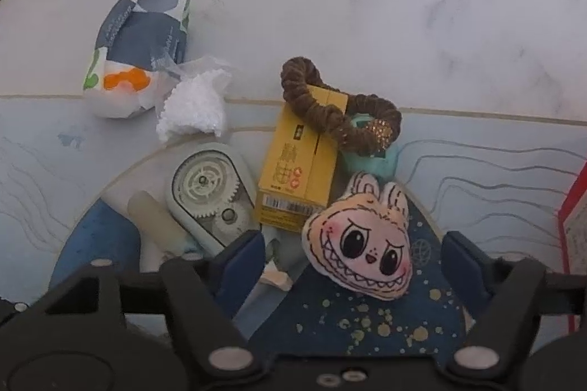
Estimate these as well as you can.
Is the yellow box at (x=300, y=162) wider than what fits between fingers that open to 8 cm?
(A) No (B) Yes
A
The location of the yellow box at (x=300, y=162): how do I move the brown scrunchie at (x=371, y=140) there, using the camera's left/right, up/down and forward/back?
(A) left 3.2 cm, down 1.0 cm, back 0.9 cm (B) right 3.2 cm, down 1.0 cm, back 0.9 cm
A
